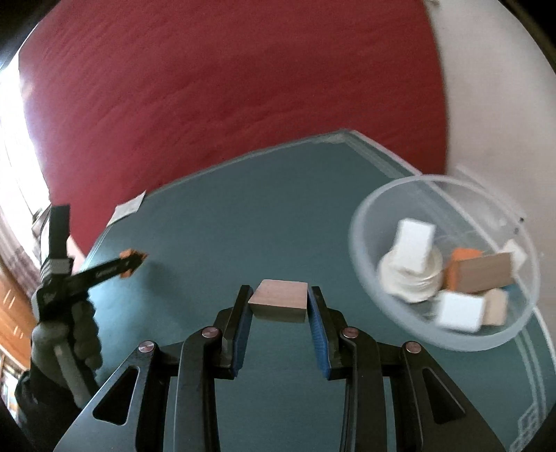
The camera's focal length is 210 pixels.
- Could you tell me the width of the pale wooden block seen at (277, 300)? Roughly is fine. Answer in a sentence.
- It's about 29 millimeters across.
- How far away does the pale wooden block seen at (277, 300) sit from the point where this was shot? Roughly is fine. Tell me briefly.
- Depth: 108 millimeters.
